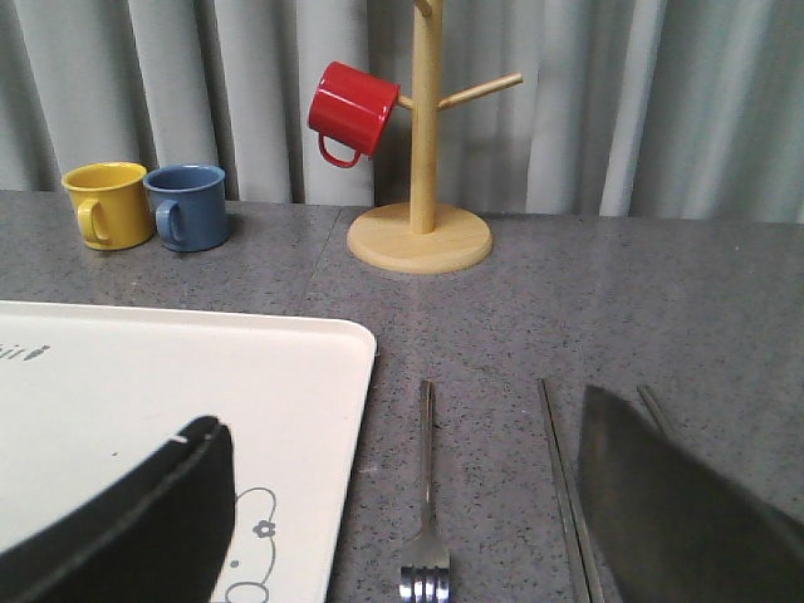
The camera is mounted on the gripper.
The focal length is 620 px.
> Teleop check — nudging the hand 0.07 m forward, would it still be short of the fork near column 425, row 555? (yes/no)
Yes
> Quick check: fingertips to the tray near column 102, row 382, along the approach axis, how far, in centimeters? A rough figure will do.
28
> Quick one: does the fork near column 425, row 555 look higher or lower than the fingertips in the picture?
Lower
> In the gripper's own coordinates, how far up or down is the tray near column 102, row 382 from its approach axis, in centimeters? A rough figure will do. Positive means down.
14
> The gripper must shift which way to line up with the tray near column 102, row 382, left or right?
left
